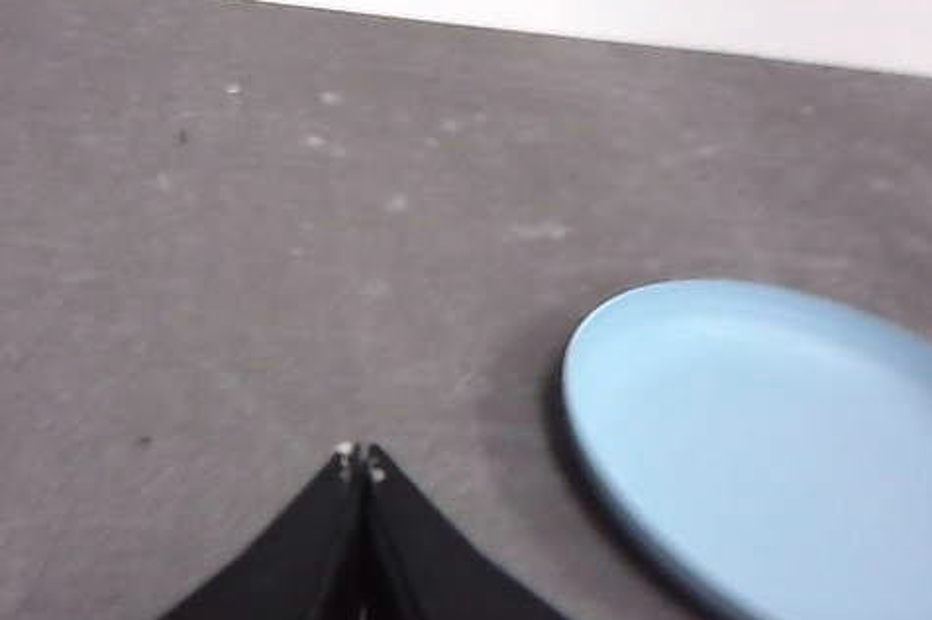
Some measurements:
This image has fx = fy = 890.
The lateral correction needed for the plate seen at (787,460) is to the right.
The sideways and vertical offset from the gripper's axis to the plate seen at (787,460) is 16.6 centimeters right and 11.0 centimeters down.
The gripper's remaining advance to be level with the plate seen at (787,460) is 18.8 centimeters.
